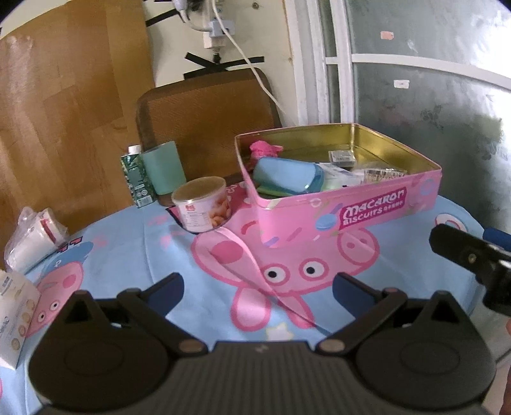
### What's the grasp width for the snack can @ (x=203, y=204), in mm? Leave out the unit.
78

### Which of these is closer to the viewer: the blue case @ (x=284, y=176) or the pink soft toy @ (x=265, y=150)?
blue case

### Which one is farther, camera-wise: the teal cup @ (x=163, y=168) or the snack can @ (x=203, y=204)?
teal cup

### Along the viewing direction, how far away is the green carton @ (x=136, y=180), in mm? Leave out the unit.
454

